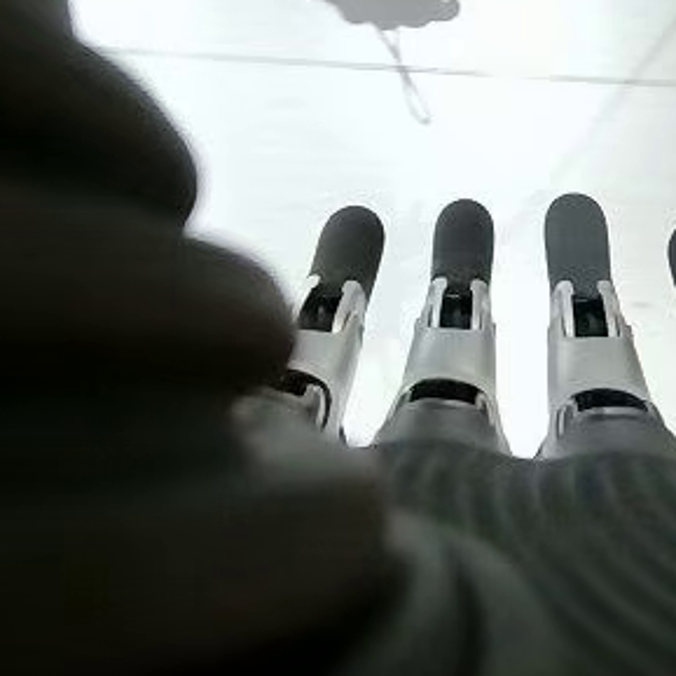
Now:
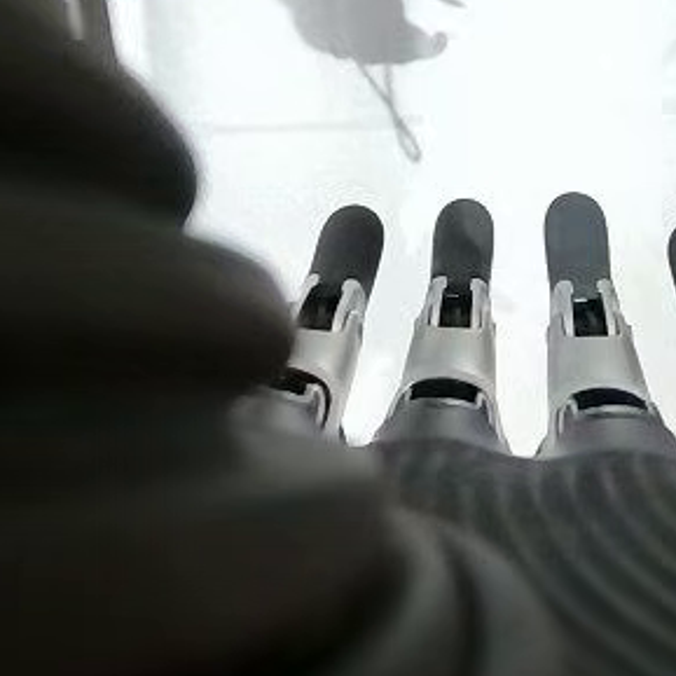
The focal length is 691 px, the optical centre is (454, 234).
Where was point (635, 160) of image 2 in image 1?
[398, 126]
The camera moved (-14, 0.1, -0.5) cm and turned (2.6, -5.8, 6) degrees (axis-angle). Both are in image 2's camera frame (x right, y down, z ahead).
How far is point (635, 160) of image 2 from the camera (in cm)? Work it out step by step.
In image 1: (398, 126)
Lens distortion: small
Without the rotation = (398, 126) rotated by (-2.6, 5.8, -6) degrees = (459, 161)
Disparity in x = 459 − 635 = -176 px
Pixels from centre = 459 − 454 = 5 px
Depth = (focal length × move right − pixels from centre × move ahead) ÷ disparity = (691 × (-14) − 5 × (-0.5)) ÷ (-176) = (-9674 − (-2.5)) ÷ (-176) = -9671.5 ÷ (-176) = 55.0 cm
